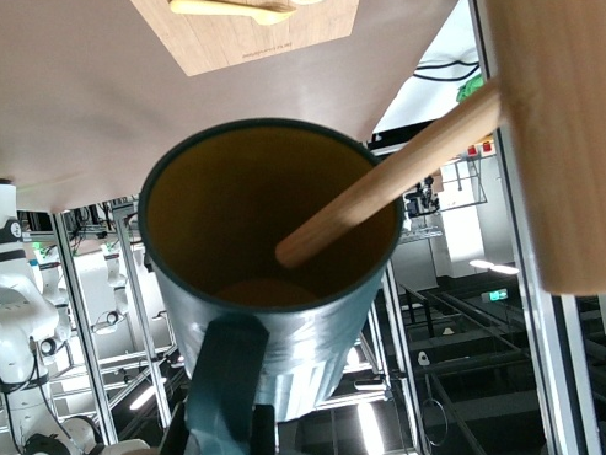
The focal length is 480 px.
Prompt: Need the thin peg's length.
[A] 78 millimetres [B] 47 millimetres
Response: A

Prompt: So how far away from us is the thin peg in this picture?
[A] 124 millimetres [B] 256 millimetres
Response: A

